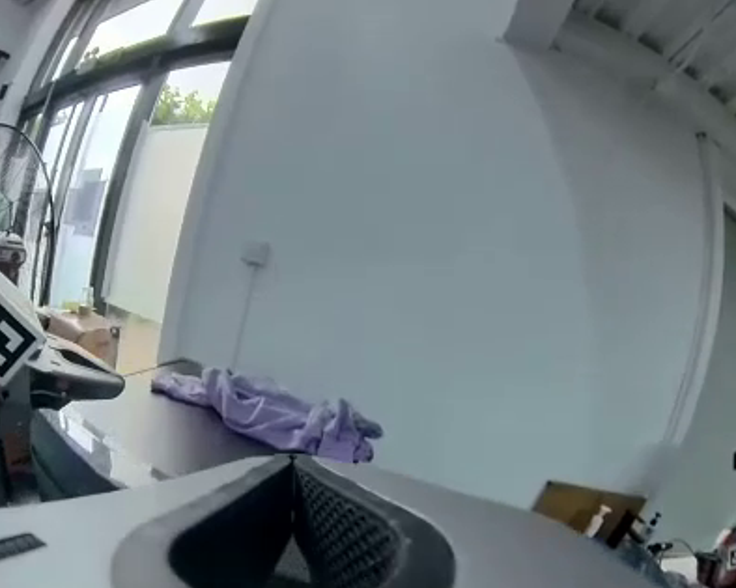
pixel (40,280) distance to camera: 130 cm
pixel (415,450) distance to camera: 95 cm
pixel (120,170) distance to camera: 132 cm
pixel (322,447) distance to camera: 48 cm
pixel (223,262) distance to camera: 100 cm
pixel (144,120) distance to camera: 133 cm
